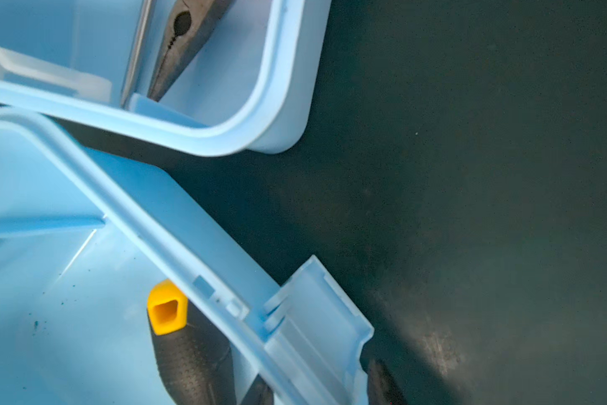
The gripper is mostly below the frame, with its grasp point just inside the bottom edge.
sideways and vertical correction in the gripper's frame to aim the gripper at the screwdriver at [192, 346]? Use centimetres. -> 5.7 left, 2.0 down
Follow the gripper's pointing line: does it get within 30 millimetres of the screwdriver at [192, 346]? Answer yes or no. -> no
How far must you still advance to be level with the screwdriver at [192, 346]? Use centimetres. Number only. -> 3.2
